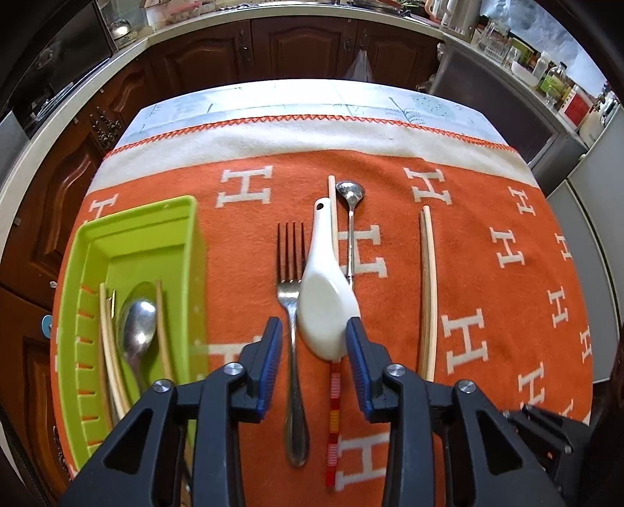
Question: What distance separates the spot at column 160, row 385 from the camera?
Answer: Maybe 6.5 cm.

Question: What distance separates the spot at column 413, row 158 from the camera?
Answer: Maybe 22.4 cm.

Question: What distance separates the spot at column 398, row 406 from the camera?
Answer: Maybe 6.4 cm.

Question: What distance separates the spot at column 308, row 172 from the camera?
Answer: Maybe 20.7 cm.

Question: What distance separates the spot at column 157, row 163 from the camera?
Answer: Maybe 20.9 cm.

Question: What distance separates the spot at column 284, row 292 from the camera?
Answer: Maybe 16.1 cm.

